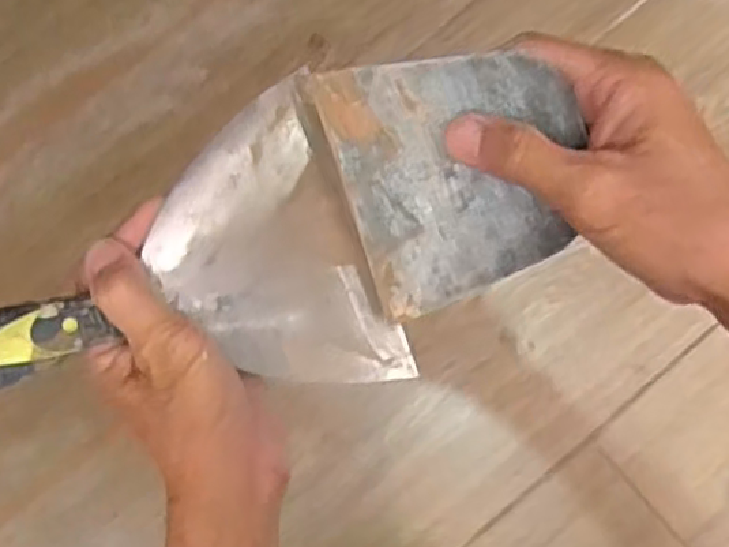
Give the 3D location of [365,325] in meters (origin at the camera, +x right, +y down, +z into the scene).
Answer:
(0.000, 0.023, 0.391)

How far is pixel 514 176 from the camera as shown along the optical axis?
334 millimetres

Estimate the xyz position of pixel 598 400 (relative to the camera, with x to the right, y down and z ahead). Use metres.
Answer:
(0.154, 0.083, 0.589)

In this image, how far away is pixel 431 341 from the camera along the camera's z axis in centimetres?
59.3

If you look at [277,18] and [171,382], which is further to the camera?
[277,18]

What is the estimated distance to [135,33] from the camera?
624 mm

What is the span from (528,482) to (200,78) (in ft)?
1.18

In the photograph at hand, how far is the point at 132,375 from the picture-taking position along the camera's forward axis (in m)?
0.36

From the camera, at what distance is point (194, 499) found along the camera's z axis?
0.34 m

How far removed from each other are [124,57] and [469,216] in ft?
1.19

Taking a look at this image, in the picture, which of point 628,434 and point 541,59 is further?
point 628,434

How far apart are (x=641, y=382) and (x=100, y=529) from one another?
1.211ft

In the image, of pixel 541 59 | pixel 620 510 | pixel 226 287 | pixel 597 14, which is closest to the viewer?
pixel 541 59

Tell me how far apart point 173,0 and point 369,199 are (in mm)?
343

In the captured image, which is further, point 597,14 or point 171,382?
point 597,14

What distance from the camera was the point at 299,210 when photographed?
0.39 m

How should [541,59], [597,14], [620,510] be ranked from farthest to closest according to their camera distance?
[597,14] > [620,510] > [541,59]

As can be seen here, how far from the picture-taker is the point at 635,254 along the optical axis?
320 millimetres

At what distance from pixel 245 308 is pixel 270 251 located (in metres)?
0.03

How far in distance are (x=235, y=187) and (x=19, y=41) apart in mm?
332

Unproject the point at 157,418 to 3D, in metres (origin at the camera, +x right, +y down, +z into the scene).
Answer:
(-0.085, 0.059, 0.354)

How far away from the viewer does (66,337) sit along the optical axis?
14.15 inches

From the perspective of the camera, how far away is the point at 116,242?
0.37 meters
